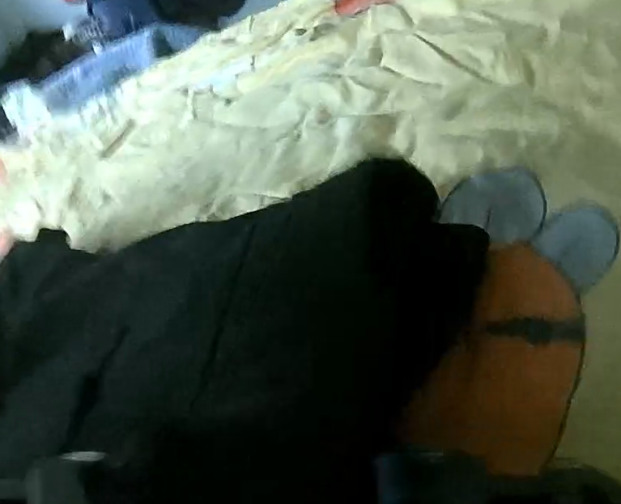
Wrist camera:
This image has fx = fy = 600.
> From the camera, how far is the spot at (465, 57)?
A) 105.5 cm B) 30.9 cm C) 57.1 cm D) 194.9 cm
B
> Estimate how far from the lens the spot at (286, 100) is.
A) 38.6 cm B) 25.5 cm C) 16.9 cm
A
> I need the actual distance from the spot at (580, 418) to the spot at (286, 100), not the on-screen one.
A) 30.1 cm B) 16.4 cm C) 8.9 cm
A
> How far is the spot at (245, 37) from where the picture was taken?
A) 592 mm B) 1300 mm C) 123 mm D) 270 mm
A
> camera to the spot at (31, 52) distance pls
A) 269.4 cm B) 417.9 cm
A
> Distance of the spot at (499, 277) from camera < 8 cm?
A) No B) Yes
A
